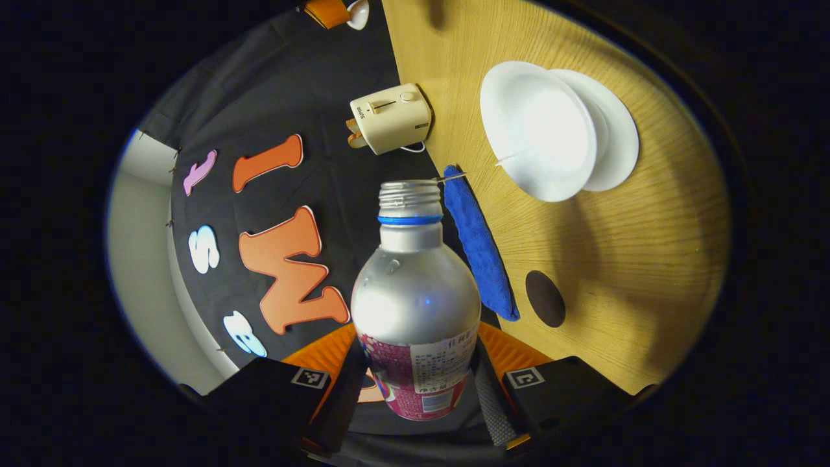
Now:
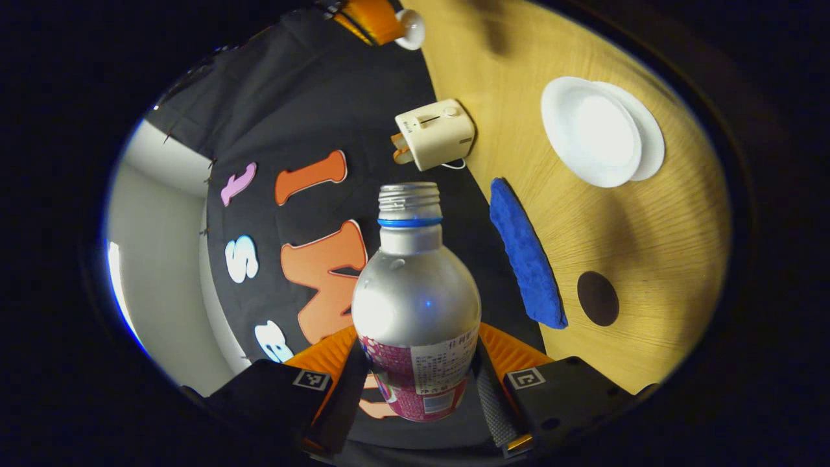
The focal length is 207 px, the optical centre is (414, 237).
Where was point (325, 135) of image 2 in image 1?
[283, 119]
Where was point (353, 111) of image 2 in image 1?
[312, 94]
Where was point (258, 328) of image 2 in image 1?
[226, 319]
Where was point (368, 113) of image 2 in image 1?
[328, 95]
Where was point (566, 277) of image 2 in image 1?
[516, 272]
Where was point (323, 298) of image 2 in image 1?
[281, 285]
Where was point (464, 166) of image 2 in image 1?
[423, 149]
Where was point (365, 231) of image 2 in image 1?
[319, 217]
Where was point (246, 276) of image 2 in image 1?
[209, 267]
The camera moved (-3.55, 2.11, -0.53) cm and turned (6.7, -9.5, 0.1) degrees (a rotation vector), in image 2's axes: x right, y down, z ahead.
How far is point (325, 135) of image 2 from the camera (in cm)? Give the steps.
Match in image 1: (283, 119)
Lens distortion: too large to triangulate
Estimated depth: about 55.4 cm
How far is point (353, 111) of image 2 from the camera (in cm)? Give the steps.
Match in image 1: (312, 94)
Lens distortion: too large to triangulate
Estimated depth: about 51.8 cm
